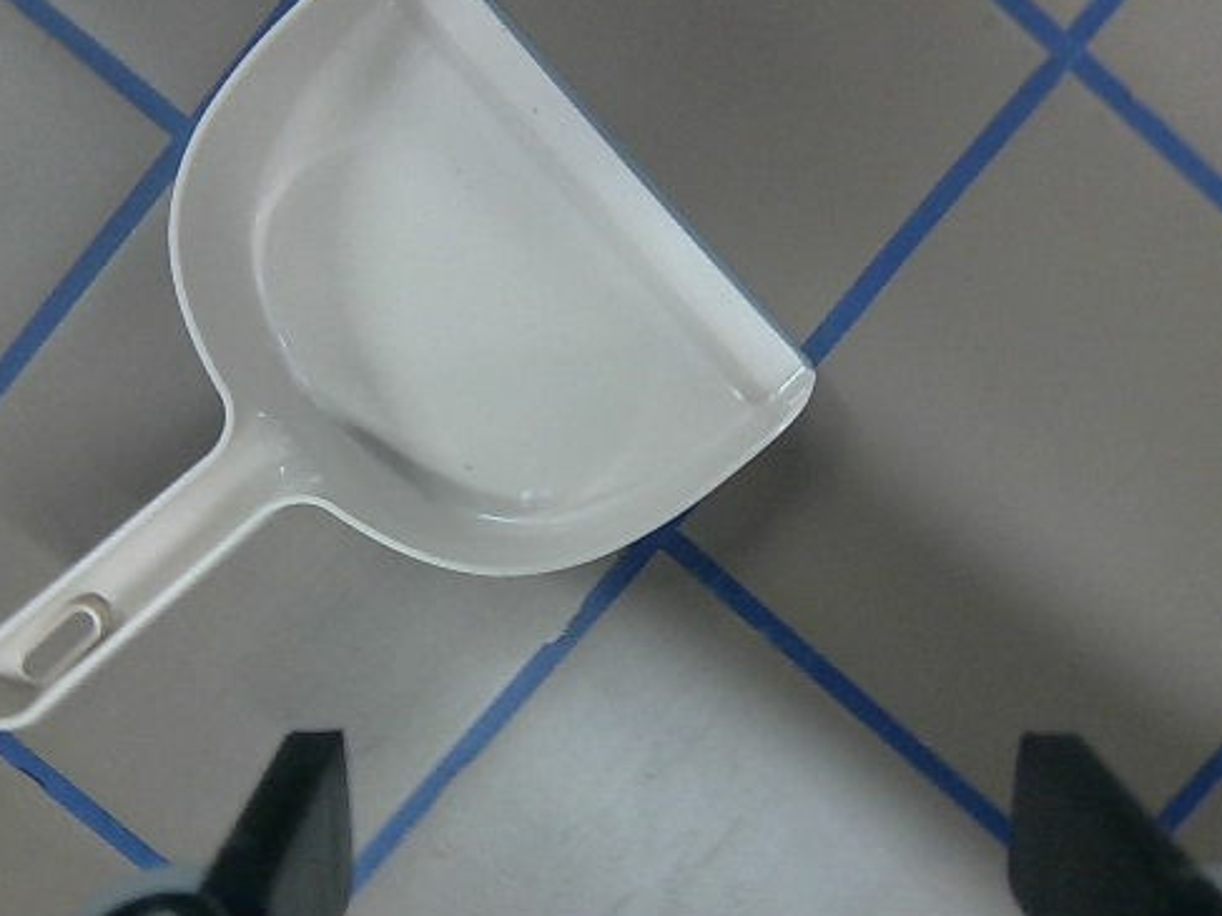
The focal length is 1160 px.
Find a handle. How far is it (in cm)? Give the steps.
Pixel: (21, 668)
Edge pixels: (99, 546), (157, 612)
Size in pixels = √((157 - 99)² + (612 - 546)²) = 88 px
Physical size ≈ 3.5 cm
Distance from the camera = focal length · physical size / size in pixels = 1160 · 3.5 / 88 = 46.1 cm
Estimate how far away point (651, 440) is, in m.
0.45
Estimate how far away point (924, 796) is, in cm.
46.6
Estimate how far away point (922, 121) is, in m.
0.46
